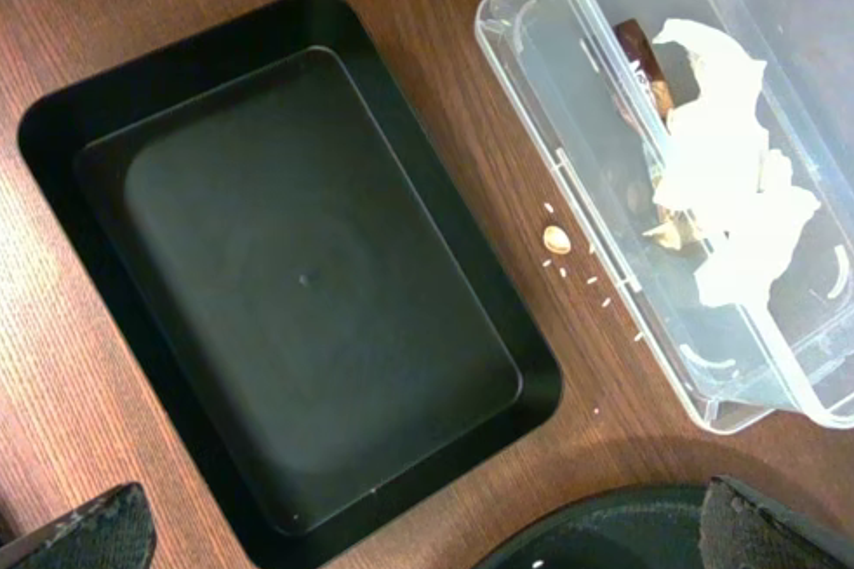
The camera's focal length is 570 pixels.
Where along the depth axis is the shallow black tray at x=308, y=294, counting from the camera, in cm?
33.0
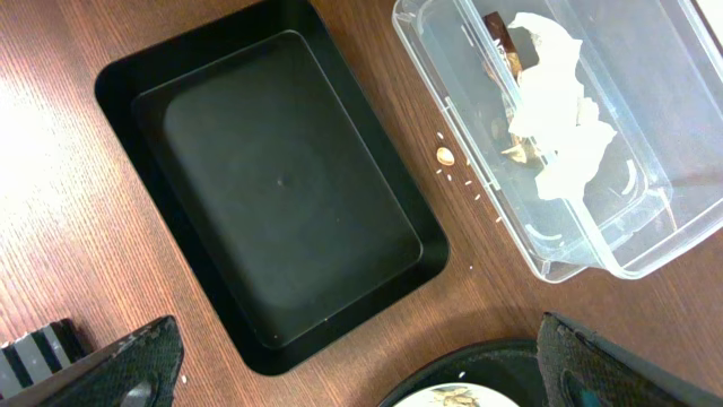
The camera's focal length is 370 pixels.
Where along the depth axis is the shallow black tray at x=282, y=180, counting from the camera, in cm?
33.0
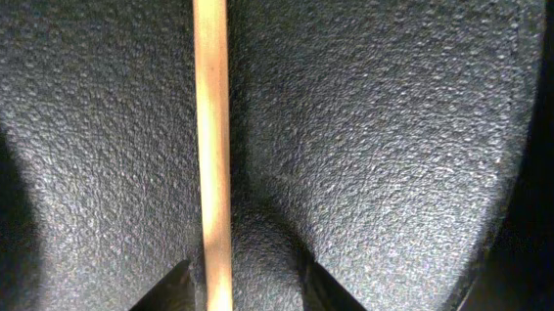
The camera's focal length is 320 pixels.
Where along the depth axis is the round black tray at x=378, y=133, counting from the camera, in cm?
8.4
